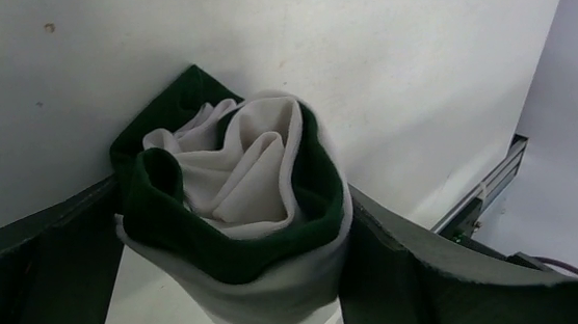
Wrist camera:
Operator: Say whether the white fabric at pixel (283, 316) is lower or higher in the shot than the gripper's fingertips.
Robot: lower
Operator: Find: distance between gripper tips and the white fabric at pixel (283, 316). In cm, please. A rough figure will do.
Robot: 5
